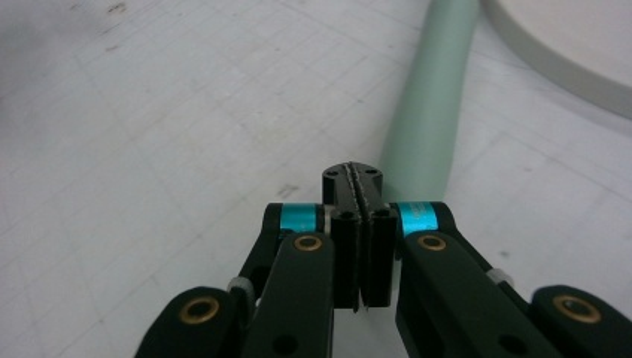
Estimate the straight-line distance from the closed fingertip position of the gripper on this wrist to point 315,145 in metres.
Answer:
0.04

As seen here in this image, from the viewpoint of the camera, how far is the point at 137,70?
0.680 ft

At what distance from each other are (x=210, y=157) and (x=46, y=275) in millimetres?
88

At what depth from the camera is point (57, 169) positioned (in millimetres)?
176

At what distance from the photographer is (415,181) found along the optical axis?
0.312 feet

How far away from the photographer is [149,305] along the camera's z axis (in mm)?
125

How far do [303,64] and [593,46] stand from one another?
127 millimetres

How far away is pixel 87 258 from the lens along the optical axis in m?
0.14

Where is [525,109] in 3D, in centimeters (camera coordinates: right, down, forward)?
(8.7, -2.8, 13.3)

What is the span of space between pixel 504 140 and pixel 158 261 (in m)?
0.15

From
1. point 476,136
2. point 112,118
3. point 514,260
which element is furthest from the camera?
point 112,118

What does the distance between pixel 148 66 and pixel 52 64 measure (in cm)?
8.8

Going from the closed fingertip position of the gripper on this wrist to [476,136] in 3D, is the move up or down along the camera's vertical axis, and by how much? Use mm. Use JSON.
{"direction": "up", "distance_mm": 24}

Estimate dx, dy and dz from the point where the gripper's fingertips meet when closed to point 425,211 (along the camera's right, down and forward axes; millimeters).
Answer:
(16, 1, -38)

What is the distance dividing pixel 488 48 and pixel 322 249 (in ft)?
0.47

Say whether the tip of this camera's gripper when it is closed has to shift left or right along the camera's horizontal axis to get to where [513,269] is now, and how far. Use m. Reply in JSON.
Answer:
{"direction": "right", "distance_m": 0.055}

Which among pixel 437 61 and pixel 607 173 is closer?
pixel 607 173

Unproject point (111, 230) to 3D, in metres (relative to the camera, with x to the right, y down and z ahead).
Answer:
(-0.094, 0.024, 0.147)

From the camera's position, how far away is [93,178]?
0.547ft

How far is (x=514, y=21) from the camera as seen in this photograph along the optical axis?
14.5 centimetres

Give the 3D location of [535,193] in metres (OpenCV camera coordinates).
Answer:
(0.079, 0.005, 0.115)

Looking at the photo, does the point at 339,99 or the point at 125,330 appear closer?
the point at 125,330

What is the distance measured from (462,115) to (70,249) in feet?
0.61

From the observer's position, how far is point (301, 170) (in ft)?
0.46

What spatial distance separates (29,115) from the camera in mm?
208

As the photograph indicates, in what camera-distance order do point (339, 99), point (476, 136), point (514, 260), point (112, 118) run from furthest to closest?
point (112, 118)
point (339, 99)
point (476, 136)
point (514, 260)
